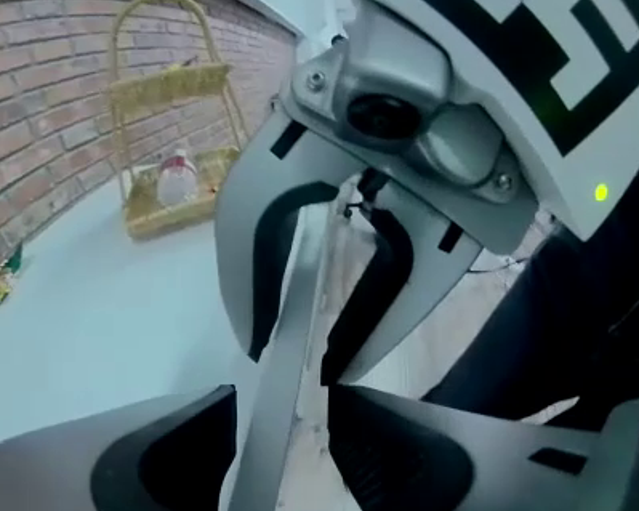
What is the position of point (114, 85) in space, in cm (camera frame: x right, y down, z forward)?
(-21.1, -18.9, 17.6)

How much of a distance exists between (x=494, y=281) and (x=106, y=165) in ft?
7.163

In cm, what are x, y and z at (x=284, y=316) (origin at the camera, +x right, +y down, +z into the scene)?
(-1.8, 3.3, 12.6)

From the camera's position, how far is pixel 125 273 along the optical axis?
25.9cm

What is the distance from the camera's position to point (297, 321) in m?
0.125

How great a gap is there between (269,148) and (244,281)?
0.206 ft

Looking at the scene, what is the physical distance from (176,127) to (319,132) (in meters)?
0.964

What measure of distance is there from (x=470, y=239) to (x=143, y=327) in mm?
283

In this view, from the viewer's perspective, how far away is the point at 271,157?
10.0 centimetres

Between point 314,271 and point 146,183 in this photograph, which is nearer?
point 314,271

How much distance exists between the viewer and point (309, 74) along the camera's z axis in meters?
0.077

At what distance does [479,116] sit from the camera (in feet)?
0.241

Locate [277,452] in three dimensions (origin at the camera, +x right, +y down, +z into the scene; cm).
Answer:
(-1.4, 7.7, 7.7)

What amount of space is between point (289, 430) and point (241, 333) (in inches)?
2.15

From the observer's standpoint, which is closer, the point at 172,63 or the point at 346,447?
the point at 346,447

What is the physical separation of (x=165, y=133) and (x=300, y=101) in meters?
0.912

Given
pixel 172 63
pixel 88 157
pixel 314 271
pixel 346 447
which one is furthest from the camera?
pixel 172 63

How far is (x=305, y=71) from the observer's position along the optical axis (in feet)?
0.254

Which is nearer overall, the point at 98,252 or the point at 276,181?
the point at 276,181

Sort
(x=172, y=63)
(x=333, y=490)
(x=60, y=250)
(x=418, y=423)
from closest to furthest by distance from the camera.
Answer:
(x=418, y=423) → (x=60, y=250) → (x=333, y=490) → (x=172, y=63)

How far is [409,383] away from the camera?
102.7 centimetres

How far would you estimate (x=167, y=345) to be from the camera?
196mm

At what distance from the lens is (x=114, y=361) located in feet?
0.567
